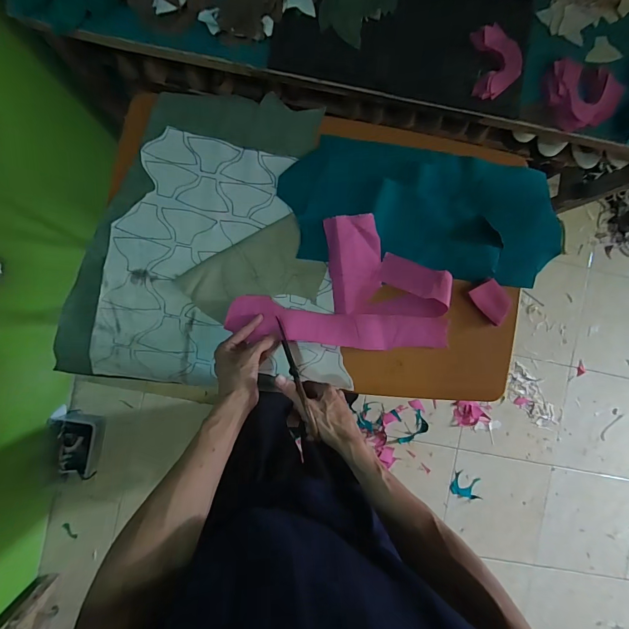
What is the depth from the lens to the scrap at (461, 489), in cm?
141.2
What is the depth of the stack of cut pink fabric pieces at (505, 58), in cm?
75.3
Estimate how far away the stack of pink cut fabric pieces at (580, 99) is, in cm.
77.7
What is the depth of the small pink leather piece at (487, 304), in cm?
65.6
